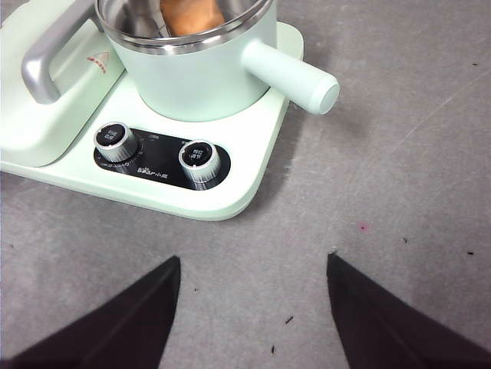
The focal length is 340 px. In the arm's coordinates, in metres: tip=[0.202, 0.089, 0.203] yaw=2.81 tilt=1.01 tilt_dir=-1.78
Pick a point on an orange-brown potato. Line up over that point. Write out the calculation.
Orange-brown potato: pixel (189, 13)
Where the gripper would land: (292, 360)
Error right in the picture ≈ -0.062 m
Error up in the picture ≈ 0.243 m
Picture right, in the arm's axes = (cos(yaw), sin(yaw)) = (cos(2.81), sin(2.81)) = (-0.946, 0.326)
Picture up, in the arm's axes = (-sin(yaw), cos(yaw)) = (-0.326, -0.946)
Move = error right · picture right + error up · picture up = -0.062 · (-0.946, 0.326) + 0.243 · (-0.326, -0.946) = (-0.021, -0.250) m
Target = tip + move = (0.202, 0.089) + (-0.021, -0.250) = (0.181, -0.161) m
Length of the move = √((-0.021)² + (-0.250)²) = 0.251 m
Lined up to begin with (within 0.02 m)? 0.251 ≥ 0.02, so no
